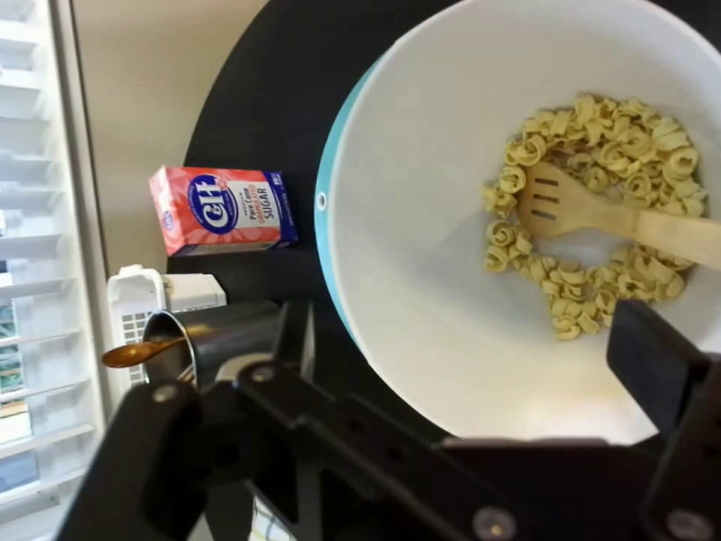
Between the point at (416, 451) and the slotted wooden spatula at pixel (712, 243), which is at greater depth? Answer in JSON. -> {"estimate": "slotted wooden spatula at pixel (712, 243)"}
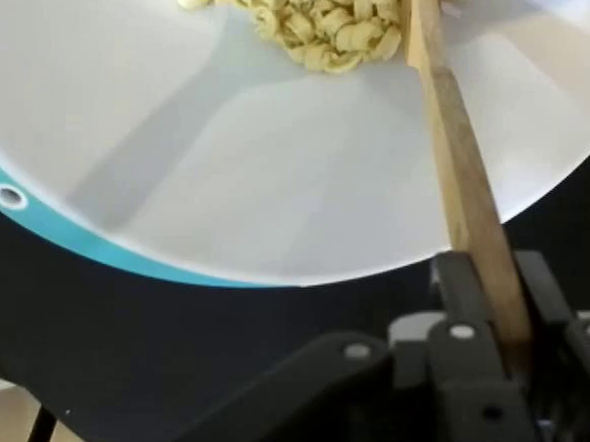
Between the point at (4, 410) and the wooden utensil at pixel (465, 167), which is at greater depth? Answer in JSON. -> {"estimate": "point at (4, 410)"}
